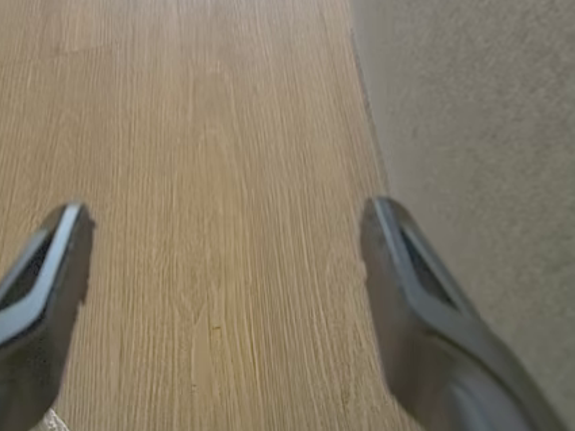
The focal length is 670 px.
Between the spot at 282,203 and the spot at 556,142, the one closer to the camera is the spot at 556,142.
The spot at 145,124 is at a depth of 22 inches.
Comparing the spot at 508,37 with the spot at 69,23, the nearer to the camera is the spot at 508,37.
